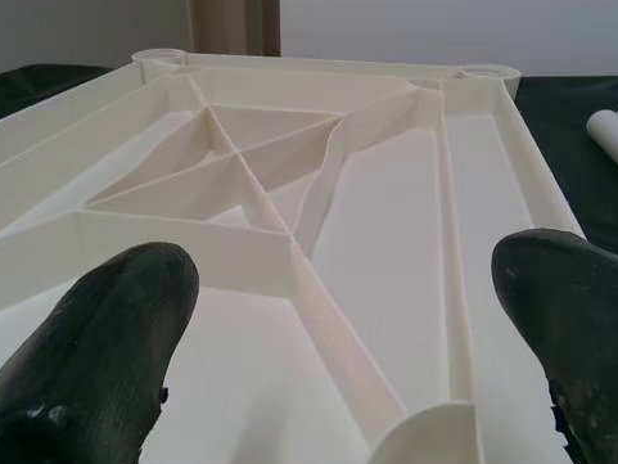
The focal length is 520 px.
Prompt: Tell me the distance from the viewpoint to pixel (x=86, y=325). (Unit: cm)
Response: Its depth is about 6.7 cm.

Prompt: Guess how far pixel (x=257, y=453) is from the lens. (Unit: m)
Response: 0.149 m, roughly.

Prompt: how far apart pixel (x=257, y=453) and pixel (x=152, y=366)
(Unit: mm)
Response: 82 mm or so.

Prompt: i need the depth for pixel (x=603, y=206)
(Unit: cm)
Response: 30.7 cm or so.

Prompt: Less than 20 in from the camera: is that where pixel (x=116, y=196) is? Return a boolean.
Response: True

